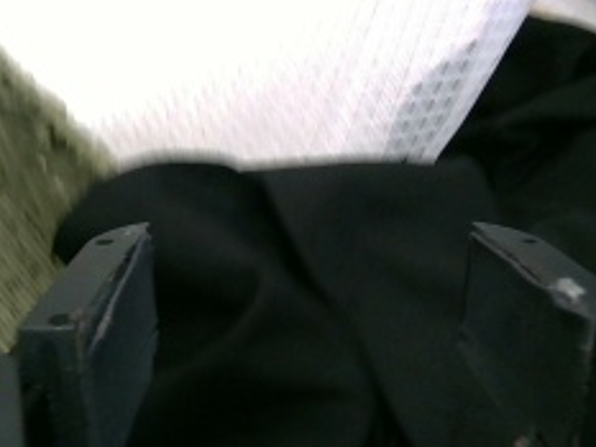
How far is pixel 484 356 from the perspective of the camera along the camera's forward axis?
0.096 metres

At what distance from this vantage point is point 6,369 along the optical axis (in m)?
0.062

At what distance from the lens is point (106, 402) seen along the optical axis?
0.074 m

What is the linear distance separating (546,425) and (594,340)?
16mm

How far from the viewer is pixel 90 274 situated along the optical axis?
79 millimetres

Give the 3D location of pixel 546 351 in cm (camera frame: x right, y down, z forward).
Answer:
(3.4, 1.8, 7.8)

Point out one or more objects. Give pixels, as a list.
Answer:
- garment (341, 310)

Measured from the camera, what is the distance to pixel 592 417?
71mm

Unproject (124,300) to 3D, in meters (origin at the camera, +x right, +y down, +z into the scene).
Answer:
(-0.026, 0.011, 0.080)

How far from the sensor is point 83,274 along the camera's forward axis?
0.258 feet

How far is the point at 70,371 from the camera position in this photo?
0.065m

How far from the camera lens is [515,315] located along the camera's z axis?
0.282 ft
